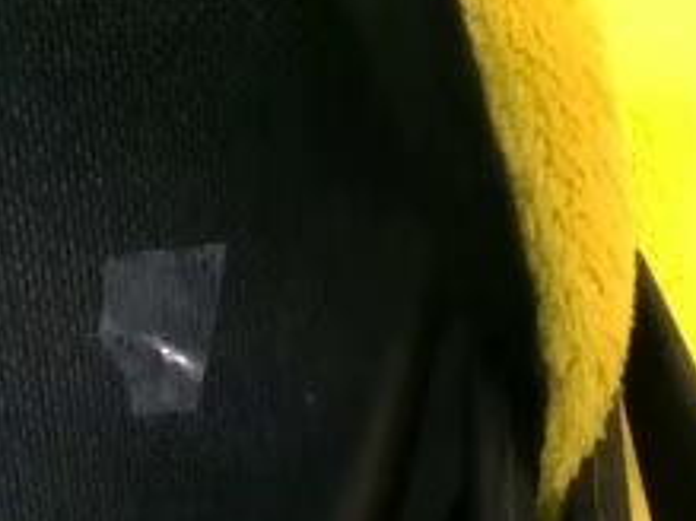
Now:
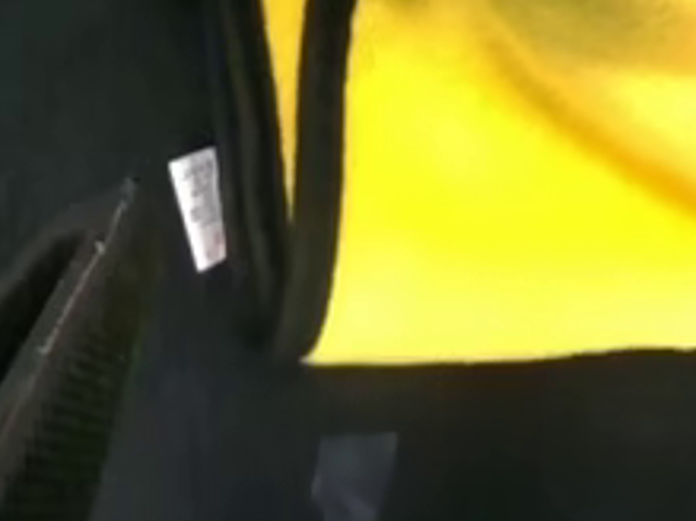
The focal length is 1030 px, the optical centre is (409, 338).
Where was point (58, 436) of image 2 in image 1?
on the gripper
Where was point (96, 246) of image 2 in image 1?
on the gripper
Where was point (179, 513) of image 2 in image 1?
out of view
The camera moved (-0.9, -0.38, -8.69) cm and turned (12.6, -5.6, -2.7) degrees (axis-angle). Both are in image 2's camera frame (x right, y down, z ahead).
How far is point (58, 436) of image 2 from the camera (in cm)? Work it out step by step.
In image 1: it moves with the camera, so can't triangulate
Depth ≈ 9.5 cm
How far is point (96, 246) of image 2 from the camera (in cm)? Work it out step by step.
In image 1: it moves with the camera, so can't triangulate
Depth ≈ 10.8 cm
